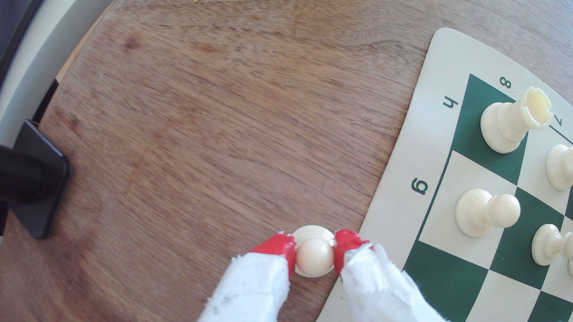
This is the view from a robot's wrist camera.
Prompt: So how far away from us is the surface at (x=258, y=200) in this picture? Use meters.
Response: 0.132 meters.

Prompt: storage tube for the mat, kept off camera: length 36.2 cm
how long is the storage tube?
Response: 36.2 cm

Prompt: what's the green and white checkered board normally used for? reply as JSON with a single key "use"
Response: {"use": "playing chess"}

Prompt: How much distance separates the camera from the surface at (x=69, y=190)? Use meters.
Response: 0.133 meters.

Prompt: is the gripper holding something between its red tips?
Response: Yes, it has a small cream piece between the tips.

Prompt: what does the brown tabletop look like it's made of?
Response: It looks like it's made of wood.

